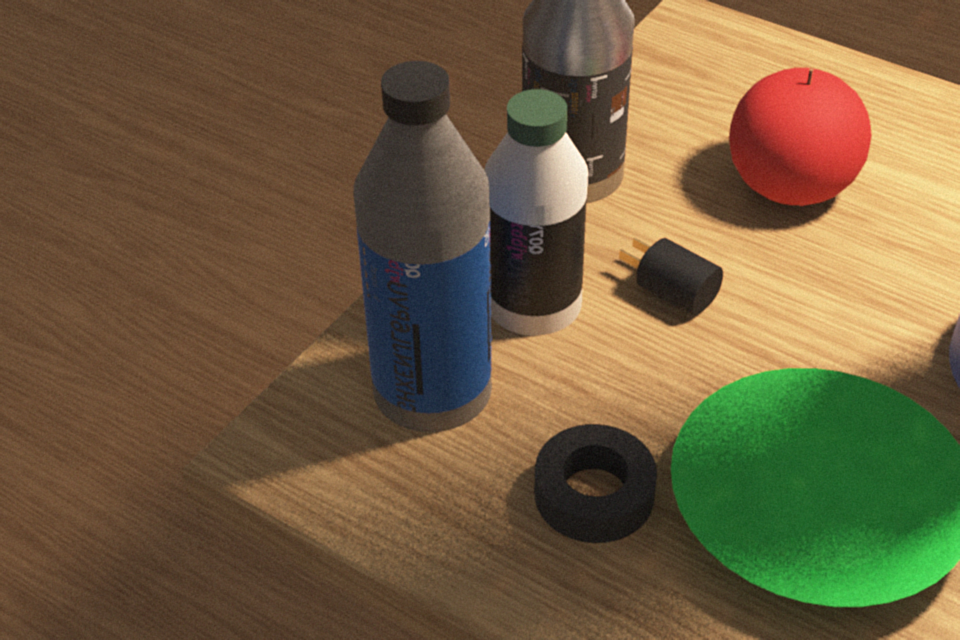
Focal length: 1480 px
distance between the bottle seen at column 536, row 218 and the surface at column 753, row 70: 300 mm
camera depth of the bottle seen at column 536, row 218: 754 mm
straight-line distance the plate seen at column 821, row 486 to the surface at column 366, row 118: 1836 mm
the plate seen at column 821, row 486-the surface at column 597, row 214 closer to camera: The plate seen at column 821, row 486
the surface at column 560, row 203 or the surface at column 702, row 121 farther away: The surface at column 702, row 121
